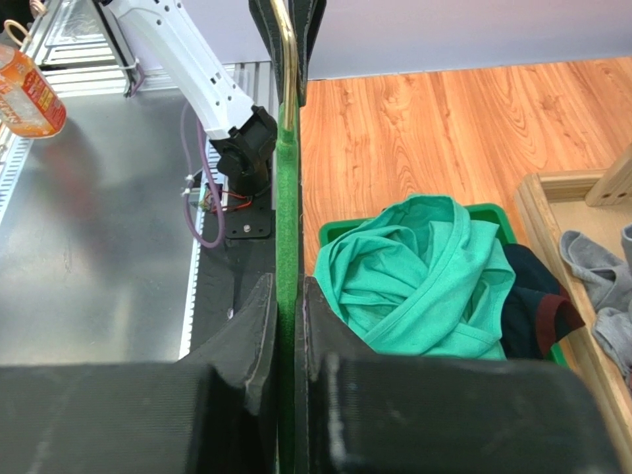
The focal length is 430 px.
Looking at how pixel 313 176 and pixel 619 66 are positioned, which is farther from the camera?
pixel 619 66

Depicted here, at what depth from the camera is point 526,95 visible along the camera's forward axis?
2.528 feet

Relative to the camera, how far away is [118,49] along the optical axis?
770mm

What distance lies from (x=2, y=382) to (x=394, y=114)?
779 mm

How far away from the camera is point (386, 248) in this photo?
0.488 m

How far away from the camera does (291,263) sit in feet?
0.393

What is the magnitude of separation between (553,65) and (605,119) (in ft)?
0.482

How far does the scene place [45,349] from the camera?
559 millimetres

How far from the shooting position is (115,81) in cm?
82.9

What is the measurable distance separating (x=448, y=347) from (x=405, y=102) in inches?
19.56

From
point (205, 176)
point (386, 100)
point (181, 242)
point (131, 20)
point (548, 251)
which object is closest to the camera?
point (131, 20)

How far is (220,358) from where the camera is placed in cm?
7.7

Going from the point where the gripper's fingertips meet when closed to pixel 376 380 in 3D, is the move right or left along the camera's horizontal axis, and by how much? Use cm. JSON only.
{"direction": "right", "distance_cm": 1.6}

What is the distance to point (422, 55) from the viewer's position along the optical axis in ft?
2.744

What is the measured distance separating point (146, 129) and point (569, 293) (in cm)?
71.5

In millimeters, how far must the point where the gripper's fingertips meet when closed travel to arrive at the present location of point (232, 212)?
519

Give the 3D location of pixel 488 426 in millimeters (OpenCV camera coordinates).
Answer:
(12, 14, 32)

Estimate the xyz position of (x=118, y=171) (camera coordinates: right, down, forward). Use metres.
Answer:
(-0.344, -0.114, 0.715)

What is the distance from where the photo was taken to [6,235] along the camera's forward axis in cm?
65.7

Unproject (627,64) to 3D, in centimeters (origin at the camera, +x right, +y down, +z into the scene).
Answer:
(55.8, -31.0, 79.8)

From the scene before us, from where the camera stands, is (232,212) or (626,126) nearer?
(232,212)

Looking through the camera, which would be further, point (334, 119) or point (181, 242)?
point (334, 119)

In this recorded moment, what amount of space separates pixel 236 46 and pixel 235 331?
0.837 meters

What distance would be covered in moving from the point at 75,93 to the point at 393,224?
0.704m

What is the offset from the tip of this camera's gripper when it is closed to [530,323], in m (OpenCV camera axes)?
(0.236, 0.075, 0.313)

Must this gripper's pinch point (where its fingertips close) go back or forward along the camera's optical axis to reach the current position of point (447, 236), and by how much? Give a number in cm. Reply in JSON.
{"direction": "forward", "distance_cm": 32.2}

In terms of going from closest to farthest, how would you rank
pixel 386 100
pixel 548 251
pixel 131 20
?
pixel 131 20, pixel 548 251, pixel 386 100
